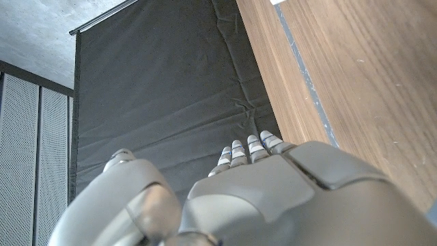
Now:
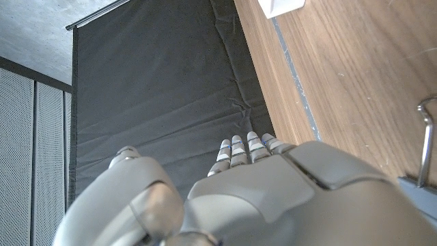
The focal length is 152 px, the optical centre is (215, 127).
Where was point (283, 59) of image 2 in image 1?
[289, 53]
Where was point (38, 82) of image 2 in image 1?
[43, 87]
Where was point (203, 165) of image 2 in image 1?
[205, 168]
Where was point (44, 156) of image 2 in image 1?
[47, 160]
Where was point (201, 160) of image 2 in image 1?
[203, 163]
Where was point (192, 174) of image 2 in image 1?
[194, 178]
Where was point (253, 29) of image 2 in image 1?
[256, 26]
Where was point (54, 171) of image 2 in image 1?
[57, 176]
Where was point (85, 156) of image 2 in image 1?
[85, 160]
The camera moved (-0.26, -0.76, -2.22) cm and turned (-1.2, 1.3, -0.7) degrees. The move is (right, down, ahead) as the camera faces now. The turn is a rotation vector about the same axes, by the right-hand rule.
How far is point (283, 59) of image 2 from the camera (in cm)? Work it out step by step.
Match in image 1: (289, 53)
Lens distortion: small, but non-square pixels can throw off triangulation
Estimated depth ≈ 33.7 cm
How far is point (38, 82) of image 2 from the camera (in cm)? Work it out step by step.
Match in image 1: (43, 87)
Lens distortion: small
Without the rotation = (43, 87) rotated by (1.2, -1.3, 0.7) degrees = (34, 80)
Parallax in x = 34 − 38 = -4 px, too small to triangulate
Estimated depth ≈ 120.9 cm
